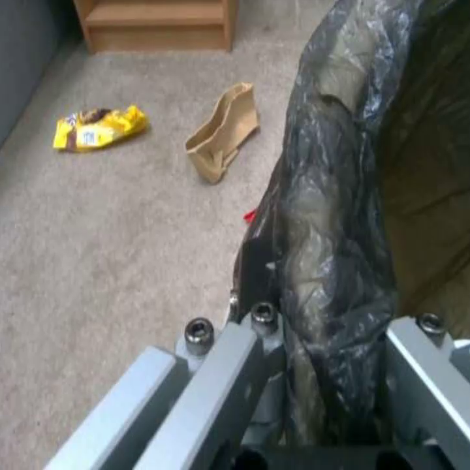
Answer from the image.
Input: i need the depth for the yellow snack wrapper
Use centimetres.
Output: 64.3 cm
